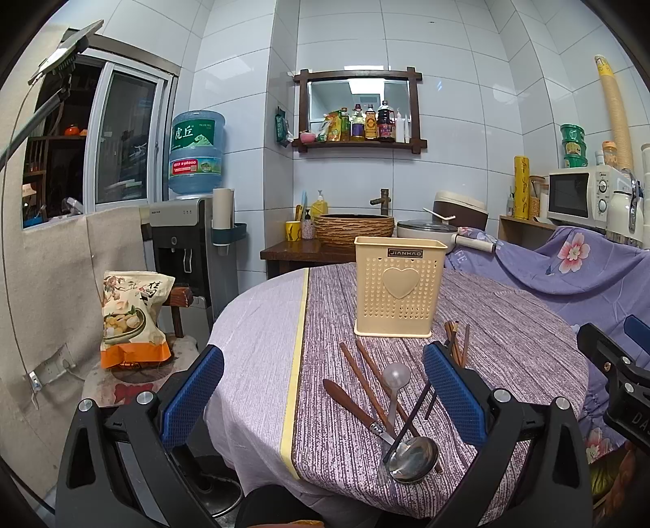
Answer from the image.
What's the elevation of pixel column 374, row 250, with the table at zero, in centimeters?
14.4
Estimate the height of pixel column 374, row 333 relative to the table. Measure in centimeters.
0.0
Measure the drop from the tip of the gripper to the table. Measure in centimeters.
14.3
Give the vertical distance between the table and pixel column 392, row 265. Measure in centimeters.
12.2
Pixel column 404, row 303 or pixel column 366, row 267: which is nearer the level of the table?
pixel column 404, row 303
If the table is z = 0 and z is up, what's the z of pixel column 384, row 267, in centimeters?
11.7
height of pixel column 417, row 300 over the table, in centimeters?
6.5
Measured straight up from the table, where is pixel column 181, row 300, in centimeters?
0.0
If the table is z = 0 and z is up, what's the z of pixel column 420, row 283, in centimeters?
9.5
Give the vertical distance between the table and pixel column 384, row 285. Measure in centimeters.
8.9
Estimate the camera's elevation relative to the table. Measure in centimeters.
21.4
